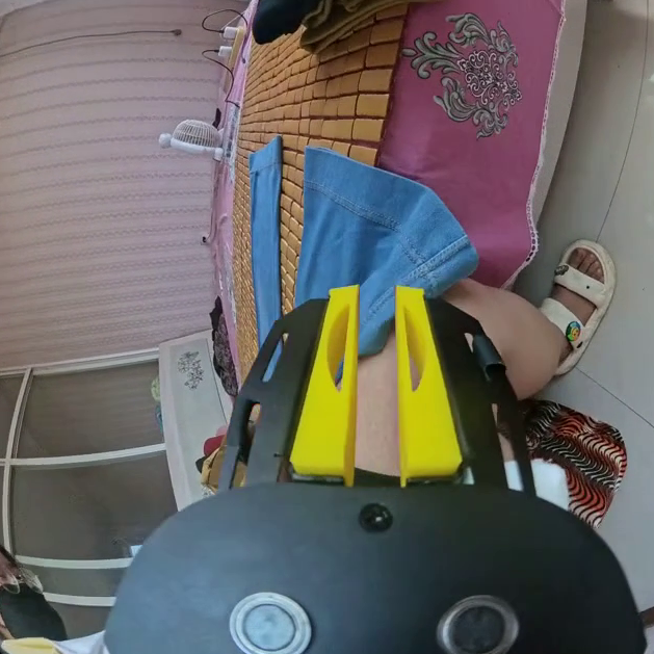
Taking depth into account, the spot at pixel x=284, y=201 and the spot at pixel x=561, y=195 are 20 inches apart.
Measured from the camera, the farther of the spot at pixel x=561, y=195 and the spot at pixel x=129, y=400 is the spot at pixel x=129, y=400.
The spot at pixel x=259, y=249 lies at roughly 21 inches from the camera.
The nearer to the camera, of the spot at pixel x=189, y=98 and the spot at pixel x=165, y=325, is the spot at pixel x=189, y=98.
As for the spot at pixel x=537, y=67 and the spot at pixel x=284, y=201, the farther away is the spot at pixel x=284, y=201.
